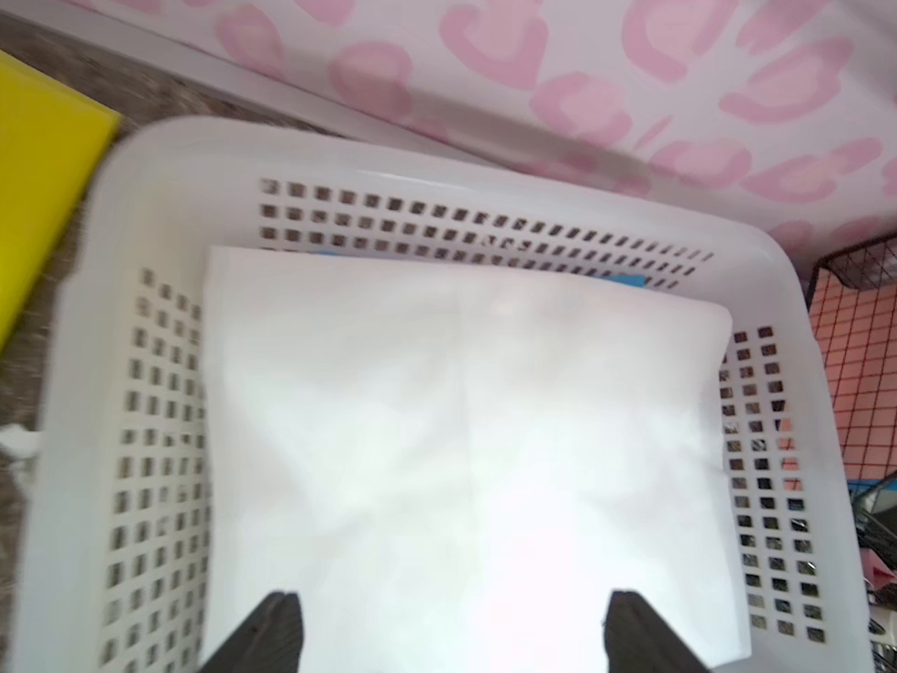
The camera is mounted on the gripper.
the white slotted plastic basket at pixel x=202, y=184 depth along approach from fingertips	4.3 inches.
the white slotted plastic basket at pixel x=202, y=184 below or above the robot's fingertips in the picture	Above.
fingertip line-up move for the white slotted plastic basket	3.5 inches to the left; 2.5 inches up.
